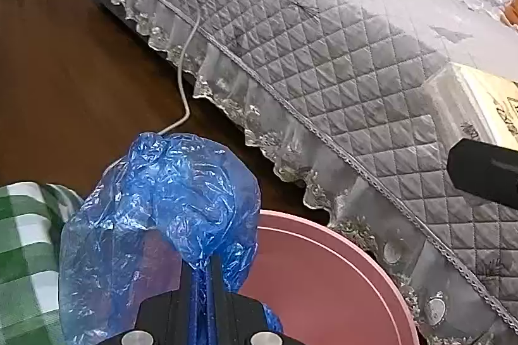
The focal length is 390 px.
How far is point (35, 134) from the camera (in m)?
0.857
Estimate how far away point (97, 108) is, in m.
0.963
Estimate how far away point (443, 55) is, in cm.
39.7
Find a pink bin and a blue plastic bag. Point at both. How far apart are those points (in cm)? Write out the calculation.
Pink bin: pixel (334, 298), depth ~ 34.4 cm
Blue plastic bag: pixel (179, 198), depth ~ 13.4 cm
Gap in the image plane ~ 17.7 cm
Depth gap = 34.4 - 13.4 = 21.0 cm
Distance = sqrt(gap in the image plane**2 + depth gap**2) = sqrt(17.7**2 + 21.0**2) = 27.5 cm
